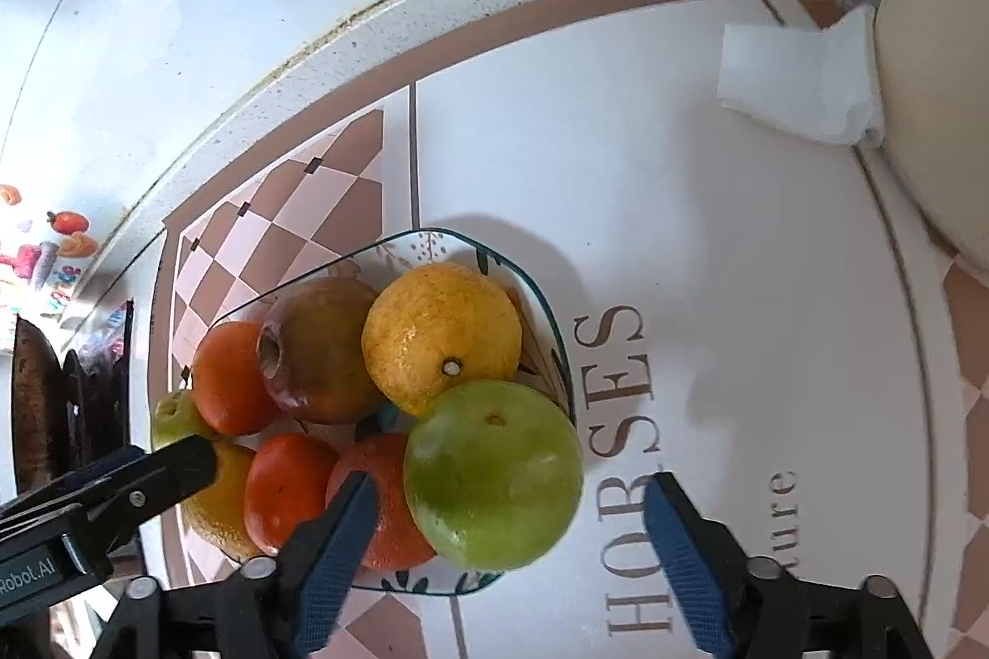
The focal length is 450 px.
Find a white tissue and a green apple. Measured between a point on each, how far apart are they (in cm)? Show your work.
White tissue: pixel (805, 83), depth ≈ 14.1 cm
Green apple: pixel (494, 471), depth ≈ 10.9 cm
Difference across the image ≈ 21.1 cm
Depth difference = 14.1 − 10.9 = 3.2 cm
Straight-line distance = √(difference across the image² + depth difference²) = √(21.1² + 3.2²) = 21.3 cm
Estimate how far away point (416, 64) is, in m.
0.24
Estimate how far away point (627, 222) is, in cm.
18.1
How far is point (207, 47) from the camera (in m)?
0.19
